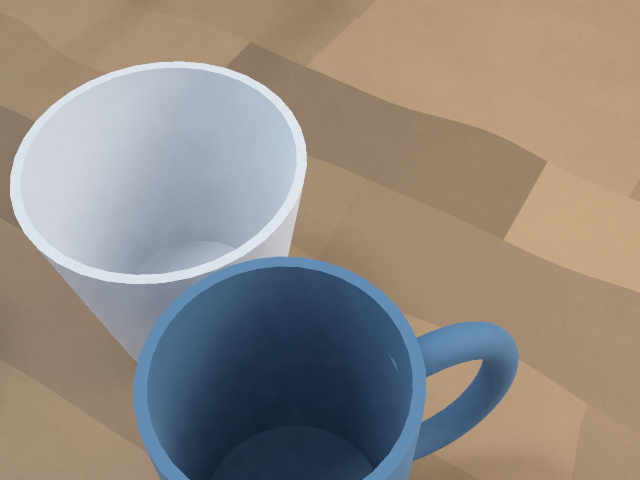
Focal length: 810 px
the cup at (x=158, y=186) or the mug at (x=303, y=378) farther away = The cup.
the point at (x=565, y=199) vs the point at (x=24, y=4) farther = The point at (x=24, y=4).
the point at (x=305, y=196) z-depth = 341 millimetres.
